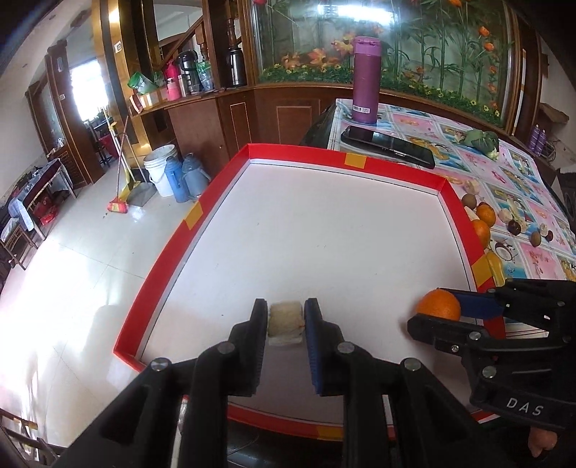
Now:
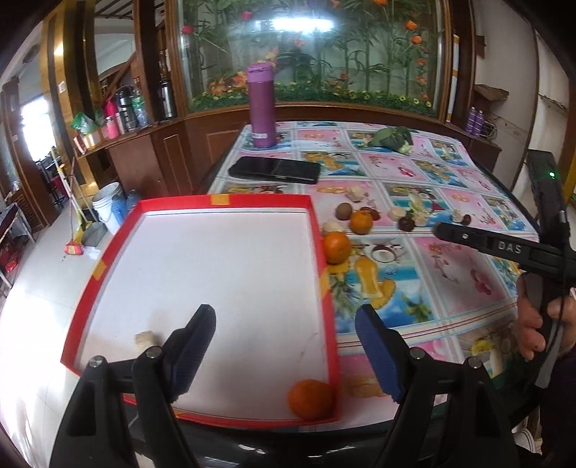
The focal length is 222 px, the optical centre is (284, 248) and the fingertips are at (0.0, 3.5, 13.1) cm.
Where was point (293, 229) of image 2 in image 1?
[429, 209]
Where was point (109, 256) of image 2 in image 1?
[207, 202]
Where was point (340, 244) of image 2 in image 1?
[484, 233]
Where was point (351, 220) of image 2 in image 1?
[477, 213]
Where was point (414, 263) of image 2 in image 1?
[524, 266]
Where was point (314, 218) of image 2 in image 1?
[457, 202]
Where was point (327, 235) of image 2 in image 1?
[472, 222]
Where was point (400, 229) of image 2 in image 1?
[509, 231]
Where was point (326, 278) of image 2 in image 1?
[487, 265]
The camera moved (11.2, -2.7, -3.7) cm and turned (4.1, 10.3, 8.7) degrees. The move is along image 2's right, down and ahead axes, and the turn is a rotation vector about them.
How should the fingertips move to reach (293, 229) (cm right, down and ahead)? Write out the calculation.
In image 1: (429, 209)
Lens distortion: too large to triangulate
Estimated depth ≈ 28.3 cm
Right of the camera = (x − centre x) × depth / focal length = (293 − 284) × 28.3 / 222 = 1.1 cm
Down from the camera = (y − centre y) × depth / focal length = (229 − 248) × 28.3 / 222 = -2.4 cm
Offset = (right, down, depth) − fingertips = (1.1, -2.4, 28.3) − (0.0, 3.5, 13.1) = (1.1, -5.9, 15.2) cm
If I closed now, would that point be between the fingertips? no
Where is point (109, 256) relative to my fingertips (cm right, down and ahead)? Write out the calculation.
In image 1: (207, 202)
Lens distortion: too large to triangulate
Estimated depth ≈ 21.6 cm
Right of the camera ≈ -22.3 cm
Down from the camera ≈ 1.1 cm
Offset = (right, down, depth) − fingertips = (-22.3, 1.1, 21.6) − (0.0, 3.5, 13.1) = (-22.3, -2.4, 8.5) cm
If I closed now, would that point be between the fingertips? no
